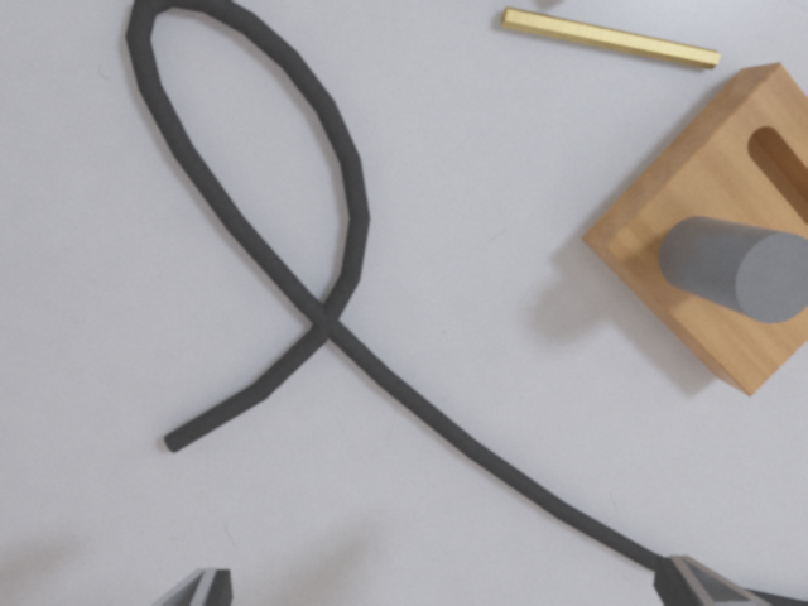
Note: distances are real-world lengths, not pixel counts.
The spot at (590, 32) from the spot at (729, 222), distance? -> 5.8 centimeters
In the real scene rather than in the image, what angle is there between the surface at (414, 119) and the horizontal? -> 0 deg
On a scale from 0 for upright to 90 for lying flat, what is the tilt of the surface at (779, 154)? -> 0 deg
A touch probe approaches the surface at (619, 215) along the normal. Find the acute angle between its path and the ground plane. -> 0 deg
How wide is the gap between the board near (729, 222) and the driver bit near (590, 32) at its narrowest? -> 0.7 centimeters
